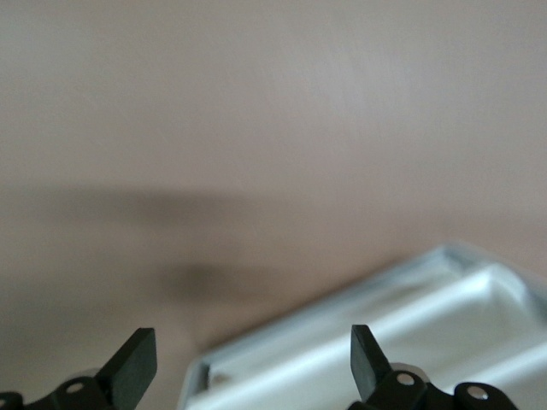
- I'd like to know the distance between the point at [482, 81] and the point at [132, 71]. [centimetres] Number only.
= 30.4
- Range to the point at [136, 263] (centimetres)? Number only.
= 31.2
- is the point at [482, 81] further away than 20 cm from cam
= yes
- What's the depth to the point at [72, 218] (centimetres)? Number only.
= 29.7
- the depth at the point at [332, 285] (centimetres)? Number only.
= 33.0
